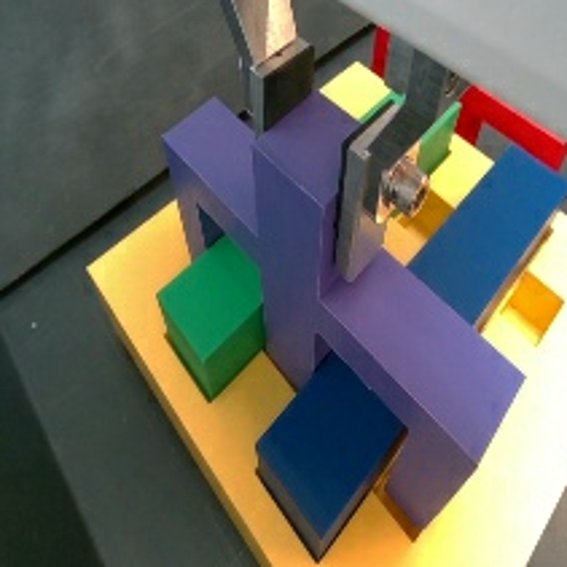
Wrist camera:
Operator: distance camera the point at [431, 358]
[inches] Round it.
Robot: Its depth is about 5 inches.
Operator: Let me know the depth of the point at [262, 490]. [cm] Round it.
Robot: Roughly 18 centimetres from the viewpoint.
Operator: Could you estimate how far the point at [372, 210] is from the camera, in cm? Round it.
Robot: Estimated at 12 centimetres.
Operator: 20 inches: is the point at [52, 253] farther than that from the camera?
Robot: no
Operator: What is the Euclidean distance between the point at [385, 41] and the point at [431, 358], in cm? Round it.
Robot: Roughly 26 centimetres in a straight line.
